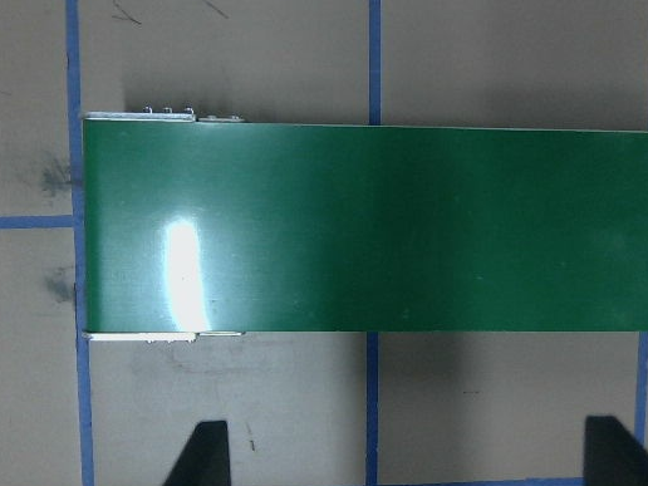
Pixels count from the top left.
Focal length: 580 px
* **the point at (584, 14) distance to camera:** 18.3 in.
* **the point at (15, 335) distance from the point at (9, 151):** 5.9 in.
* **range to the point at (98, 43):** 18.4 in.
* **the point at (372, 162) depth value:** 16.4 in.
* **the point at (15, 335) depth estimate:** 19.4 in.
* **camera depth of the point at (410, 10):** 18.3 in.
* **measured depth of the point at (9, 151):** 18.8 in.
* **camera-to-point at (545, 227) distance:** 16.7 in.
